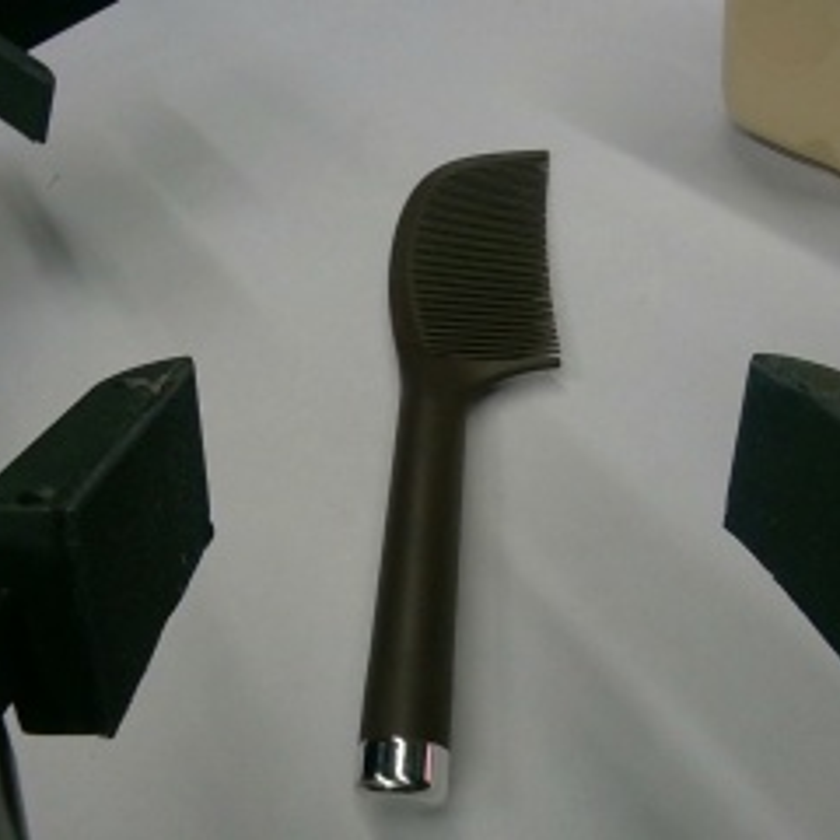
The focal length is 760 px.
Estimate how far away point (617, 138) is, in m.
0.271
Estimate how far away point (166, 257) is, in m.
0.295
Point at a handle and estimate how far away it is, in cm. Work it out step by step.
Position in the image: (407, 673)
Edge pixels: (379, 587), (456, 591)
Apparent span = √((456 - 379)² + (591 - 587)²) = 77 px
Actual span ≈ 1.7 cm
Distance from the camera = focal length × actual span / apparent span = 760 × 1.7 / 77 = 16.8 cm
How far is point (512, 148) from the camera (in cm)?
28.3
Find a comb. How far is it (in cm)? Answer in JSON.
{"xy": [470, 267], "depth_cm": 24.4}
